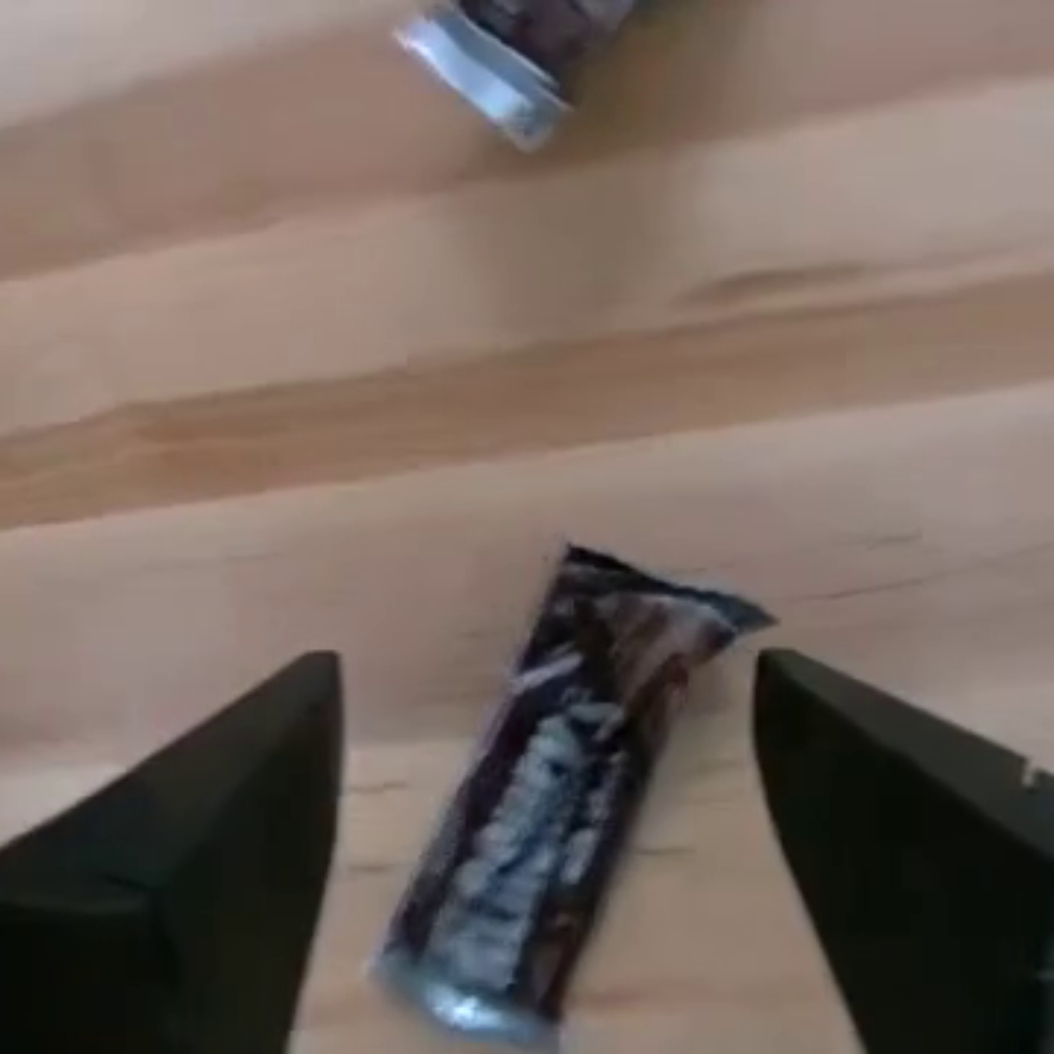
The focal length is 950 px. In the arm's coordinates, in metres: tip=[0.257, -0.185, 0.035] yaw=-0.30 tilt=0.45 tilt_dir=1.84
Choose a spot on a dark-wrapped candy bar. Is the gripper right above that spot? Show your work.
Dark-wrapped candy bar: at (560, 797)
Where the gripper would land: (603, 650)
Error right in the picture ≈ -0.007 m
Error up in the picture ≈ -0.023 m
Picture right, in the arm's axes = (cos(yaw), sin(yaw)) = (cos(-0.30), sin(-0.30)) = (0.955, -0.296)
Picture up, in the arm's axes = (-sin(yaw), cos(yaw)) = (0.296, 0.955)
Move = error right · picture right + error up · picture up = -0.007 · (0.955, -0.296) + (-0.023) · (0.296, 0.955) = (-0.013, -0.020) m
Target = tip + move = (0.257, -0.185) + (-0.013, -0.020) = (0.244, -0.205) m
Distance to move = √((-0.013)² + (-0.020)²) = 0.024 m
Lined up (within 0.02 m)? 0.024 ≥ 0.02, so no
